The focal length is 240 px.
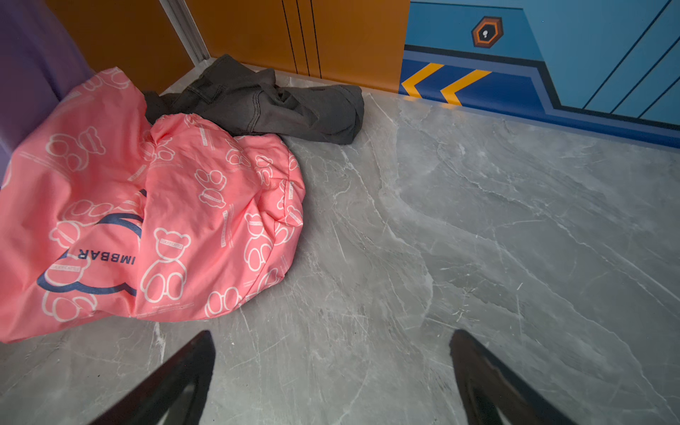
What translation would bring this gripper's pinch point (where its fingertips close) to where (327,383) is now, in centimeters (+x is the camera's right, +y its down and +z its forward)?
(-0.4, 12.9, 16.3)

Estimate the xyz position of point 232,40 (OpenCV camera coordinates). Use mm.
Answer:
(-274, -425, 657)

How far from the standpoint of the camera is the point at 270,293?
0.315 m

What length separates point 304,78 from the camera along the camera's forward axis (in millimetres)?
616

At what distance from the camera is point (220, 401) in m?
0.259

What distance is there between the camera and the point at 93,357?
296 millimetres

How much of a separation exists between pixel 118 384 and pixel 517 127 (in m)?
0.682

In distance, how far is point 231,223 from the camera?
0.945 feet

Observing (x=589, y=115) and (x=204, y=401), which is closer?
(x=204, y=401)

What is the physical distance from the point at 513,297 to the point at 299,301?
0.847 feet

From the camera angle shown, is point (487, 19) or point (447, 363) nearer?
point (447, 363)

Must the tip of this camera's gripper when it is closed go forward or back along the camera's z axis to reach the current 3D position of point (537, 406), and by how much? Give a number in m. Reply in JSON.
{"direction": "back", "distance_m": 0.036}

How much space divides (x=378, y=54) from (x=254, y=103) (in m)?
0.282

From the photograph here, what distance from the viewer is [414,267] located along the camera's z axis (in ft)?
1.024

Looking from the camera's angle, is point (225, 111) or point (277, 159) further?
point (225, 111)

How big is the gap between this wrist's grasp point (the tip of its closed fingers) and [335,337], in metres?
0.208

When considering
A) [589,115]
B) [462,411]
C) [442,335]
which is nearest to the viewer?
[462,411]

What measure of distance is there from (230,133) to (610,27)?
0.600m

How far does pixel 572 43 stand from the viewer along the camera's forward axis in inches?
14.22

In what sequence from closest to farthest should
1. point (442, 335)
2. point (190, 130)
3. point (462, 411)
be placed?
point (462, 411) < point (442, 335) < point (190, 130)

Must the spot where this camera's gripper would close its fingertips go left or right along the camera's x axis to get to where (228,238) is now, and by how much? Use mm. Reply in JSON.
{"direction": "left", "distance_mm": 121}

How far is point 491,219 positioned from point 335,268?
229mm

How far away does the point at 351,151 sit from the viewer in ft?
1.427

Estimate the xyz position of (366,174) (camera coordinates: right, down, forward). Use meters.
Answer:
(0.058, -0.050, 0.405)

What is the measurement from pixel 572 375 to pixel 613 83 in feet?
1.359

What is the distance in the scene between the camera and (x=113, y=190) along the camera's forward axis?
27.0 centimetres

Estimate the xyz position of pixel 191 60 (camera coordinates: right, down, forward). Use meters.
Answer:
(-0.428, -0.414, 0.726)
